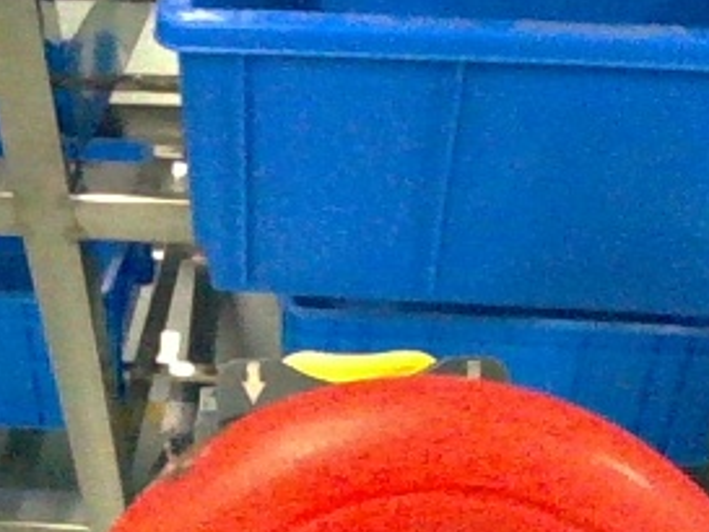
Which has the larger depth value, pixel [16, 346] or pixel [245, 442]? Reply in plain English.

Ranking pixel [16, 346] and pixel [245, 442] by depth, the farther comes out as pixel [16, 346].

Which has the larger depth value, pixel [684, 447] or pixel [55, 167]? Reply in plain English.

Ranking pixel [684, 447] and pixel [55, 167] by depth, the farther comes out as pixel [684, 447].

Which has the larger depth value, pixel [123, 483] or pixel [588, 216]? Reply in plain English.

Ranking pixel [123, 483] and pixel [588, 216] by depth, the farther comes out as pixel [123, 483].

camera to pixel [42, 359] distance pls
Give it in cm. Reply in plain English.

Pixel [42, 359] is at a depth of 96.7 cm.

